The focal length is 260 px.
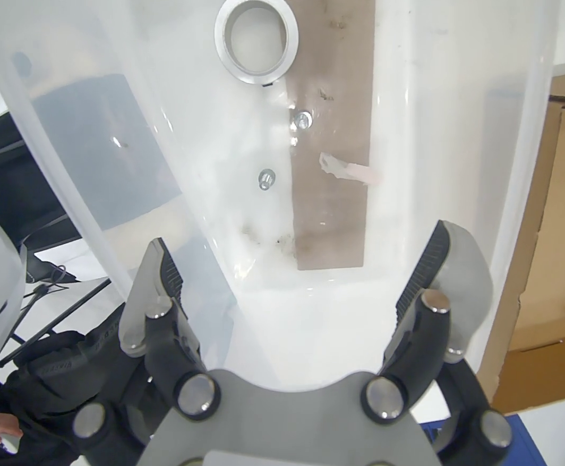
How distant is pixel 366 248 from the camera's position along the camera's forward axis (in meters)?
0.233

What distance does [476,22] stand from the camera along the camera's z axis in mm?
144

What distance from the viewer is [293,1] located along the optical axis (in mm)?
143

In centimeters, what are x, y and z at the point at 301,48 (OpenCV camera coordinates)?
(1.4, -11.8, 15.5)

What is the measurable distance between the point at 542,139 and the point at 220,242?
23.3cm

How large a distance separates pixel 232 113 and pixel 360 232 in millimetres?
143

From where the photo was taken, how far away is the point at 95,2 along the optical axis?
0.141m

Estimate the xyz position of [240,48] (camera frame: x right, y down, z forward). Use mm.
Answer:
(-25, -119, 155)

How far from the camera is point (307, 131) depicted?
0.596 feet

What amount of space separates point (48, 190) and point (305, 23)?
67.8 centimetres

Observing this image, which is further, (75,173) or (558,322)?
(558,322)

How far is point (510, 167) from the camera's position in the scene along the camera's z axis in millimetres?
99

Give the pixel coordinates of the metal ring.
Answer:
[255, 43]

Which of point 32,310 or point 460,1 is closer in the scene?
point 460,1

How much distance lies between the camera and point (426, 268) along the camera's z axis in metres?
0.092

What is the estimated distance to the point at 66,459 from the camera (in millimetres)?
795

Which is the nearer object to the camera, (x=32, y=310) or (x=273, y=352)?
(x=273, y=352)

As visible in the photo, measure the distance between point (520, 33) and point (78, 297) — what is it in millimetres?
1552
